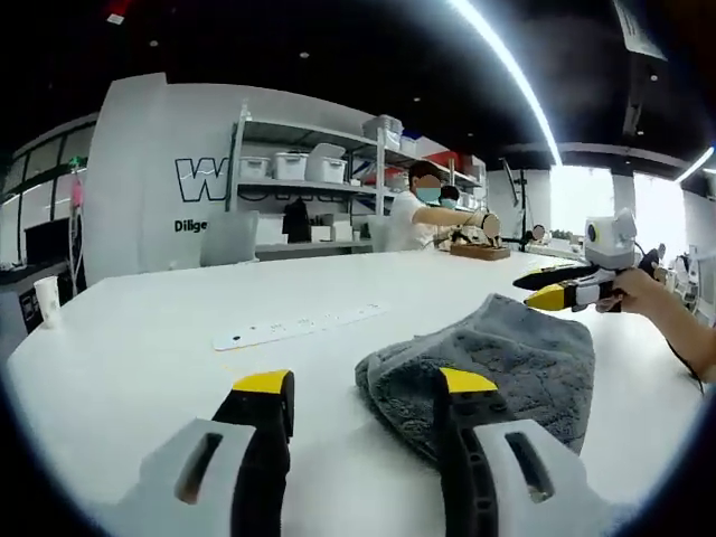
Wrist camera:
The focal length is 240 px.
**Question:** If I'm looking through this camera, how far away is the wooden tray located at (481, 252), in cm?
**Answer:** 109.4 centimeters from the camera.

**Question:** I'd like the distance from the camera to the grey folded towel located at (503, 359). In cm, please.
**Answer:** Roughly 14.5 centimeters from the viewpoint.

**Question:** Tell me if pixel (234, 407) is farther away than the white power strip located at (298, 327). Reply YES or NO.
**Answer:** NO

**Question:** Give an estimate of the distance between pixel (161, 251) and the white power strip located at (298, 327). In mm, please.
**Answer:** They're about 2736 millimeters apart.

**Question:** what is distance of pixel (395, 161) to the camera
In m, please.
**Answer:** It's roughly 3.360 meters from the lens.

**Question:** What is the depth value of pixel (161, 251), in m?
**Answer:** It's 1.958 meters away.

